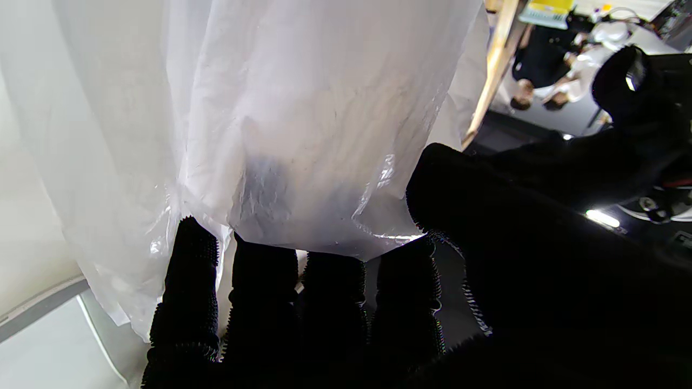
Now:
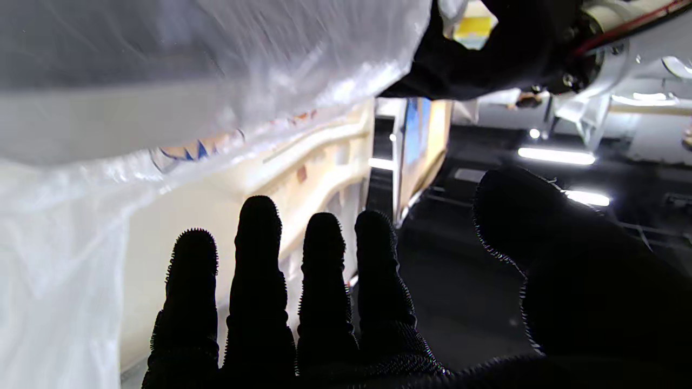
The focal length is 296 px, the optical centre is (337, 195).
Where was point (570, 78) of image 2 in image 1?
moved
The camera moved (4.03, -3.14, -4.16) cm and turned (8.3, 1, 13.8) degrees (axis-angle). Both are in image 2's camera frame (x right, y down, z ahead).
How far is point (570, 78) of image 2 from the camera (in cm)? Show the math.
Match in image 1: it moved, so can't triangulate
Depth by eye ≈ 25.0 cm
